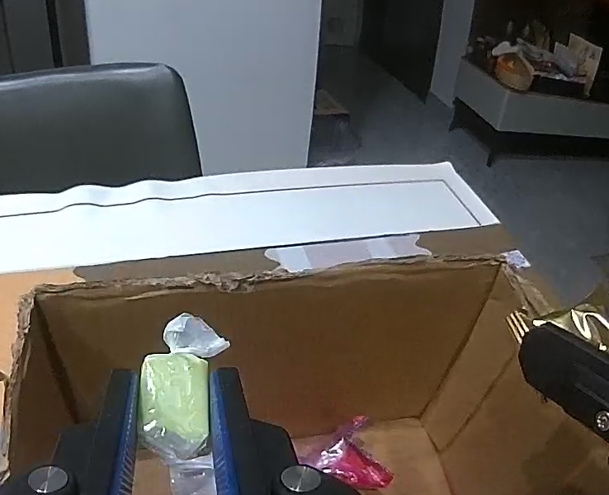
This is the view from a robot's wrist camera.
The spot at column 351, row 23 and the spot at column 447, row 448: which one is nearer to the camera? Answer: the spot at column 447, row 448
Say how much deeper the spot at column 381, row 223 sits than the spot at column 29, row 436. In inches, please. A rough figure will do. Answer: 15 in
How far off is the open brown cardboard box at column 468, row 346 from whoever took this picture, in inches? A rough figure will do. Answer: 11 in
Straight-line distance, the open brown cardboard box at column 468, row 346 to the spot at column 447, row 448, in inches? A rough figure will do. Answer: 3 in
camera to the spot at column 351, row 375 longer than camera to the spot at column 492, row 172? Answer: no
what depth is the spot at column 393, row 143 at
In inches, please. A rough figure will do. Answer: 91 in
